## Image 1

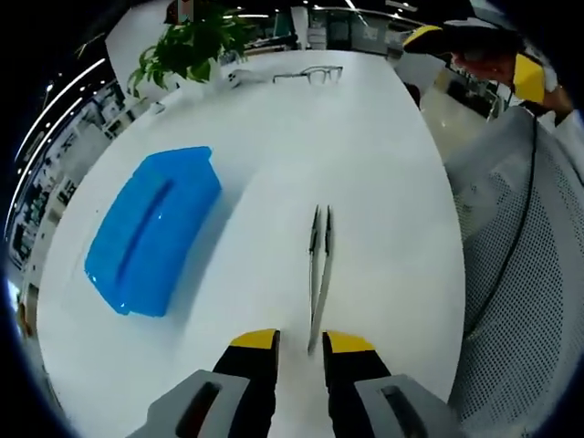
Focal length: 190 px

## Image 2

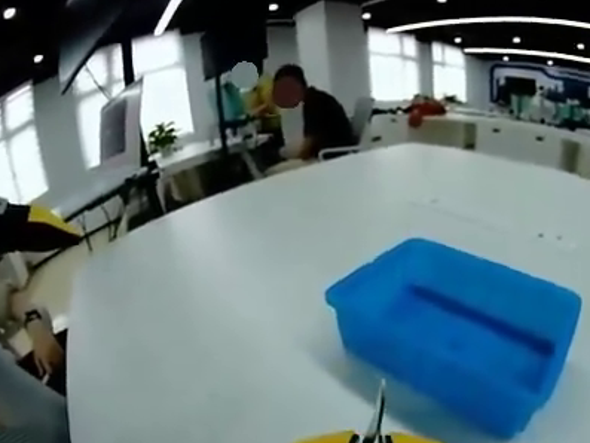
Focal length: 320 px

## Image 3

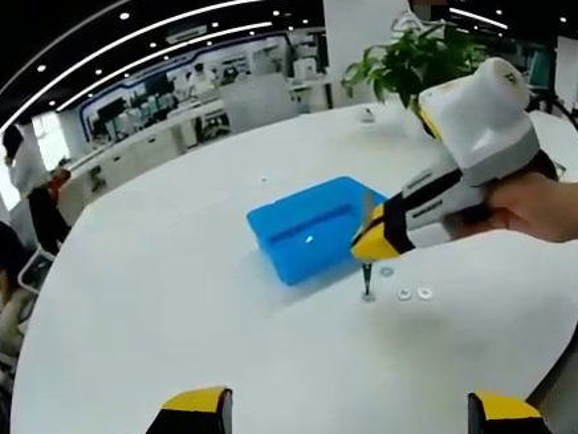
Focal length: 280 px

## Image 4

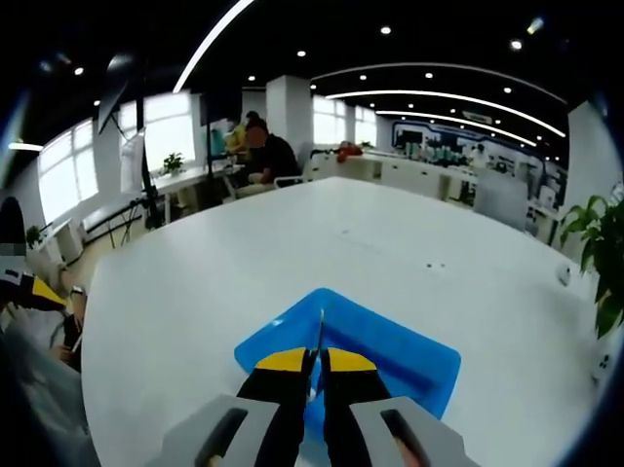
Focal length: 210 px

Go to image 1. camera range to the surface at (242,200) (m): 0.186
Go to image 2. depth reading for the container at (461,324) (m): 0.227
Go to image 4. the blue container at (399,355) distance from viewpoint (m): 0.174
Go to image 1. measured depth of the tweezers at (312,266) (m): 0.148
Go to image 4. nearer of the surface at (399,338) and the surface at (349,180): surface at (399,338)
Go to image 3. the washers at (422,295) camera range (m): 0.267
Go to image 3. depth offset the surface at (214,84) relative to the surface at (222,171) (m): 4.032
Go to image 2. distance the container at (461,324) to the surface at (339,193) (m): 0.420
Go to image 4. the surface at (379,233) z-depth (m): 0.466
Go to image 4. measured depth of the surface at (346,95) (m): 4.508
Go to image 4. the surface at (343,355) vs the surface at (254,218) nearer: surface at (343,355)
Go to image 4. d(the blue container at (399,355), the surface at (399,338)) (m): 0.022
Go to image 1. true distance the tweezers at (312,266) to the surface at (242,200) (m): 0.099
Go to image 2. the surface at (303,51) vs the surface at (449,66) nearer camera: surface at (303,51)
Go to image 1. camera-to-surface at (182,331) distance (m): 0.125
